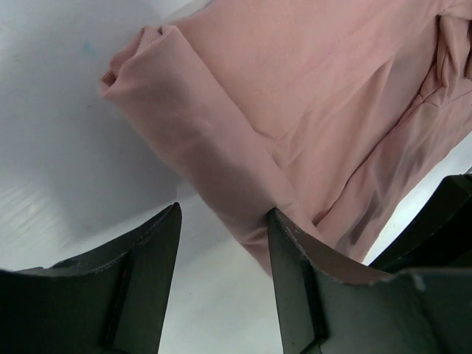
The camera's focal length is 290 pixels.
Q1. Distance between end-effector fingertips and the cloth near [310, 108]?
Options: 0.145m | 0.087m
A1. 0.087m

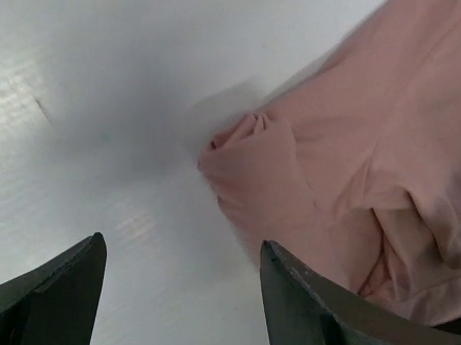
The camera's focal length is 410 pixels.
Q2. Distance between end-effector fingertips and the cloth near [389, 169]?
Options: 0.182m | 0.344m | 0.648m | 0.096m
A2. 0.182m

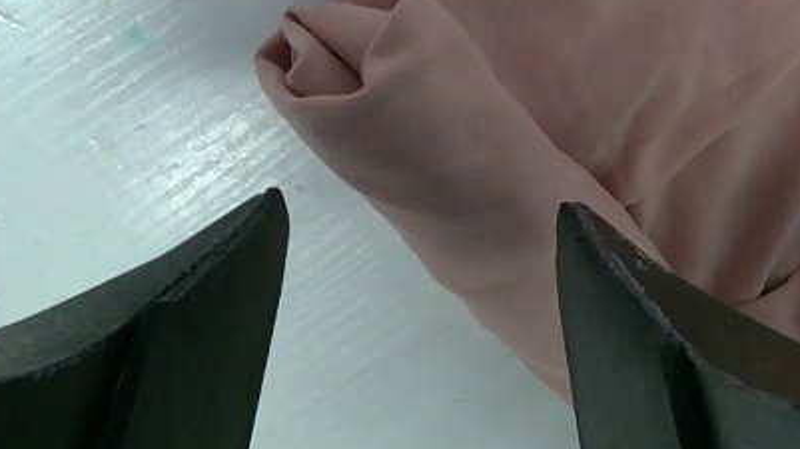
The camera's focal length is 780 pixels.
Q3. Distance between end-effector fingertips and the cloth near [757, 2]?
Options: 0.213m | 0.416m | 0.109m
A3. 0.109m

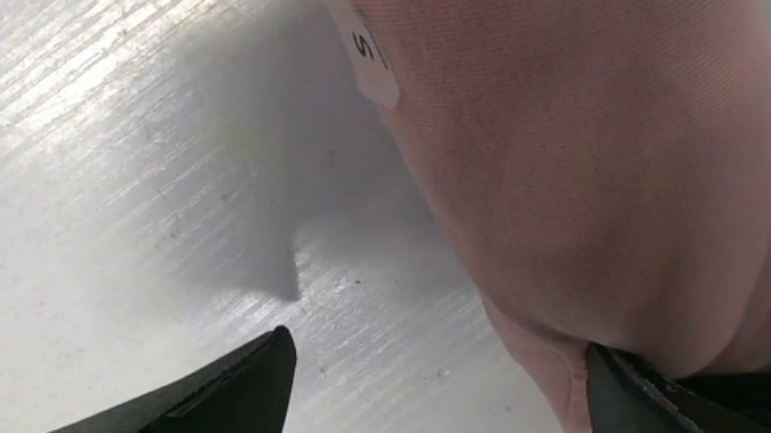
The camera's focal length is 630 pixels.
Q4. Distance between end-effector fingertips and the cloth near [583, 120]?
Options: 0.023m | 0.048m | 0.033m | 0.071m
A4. 0.071m

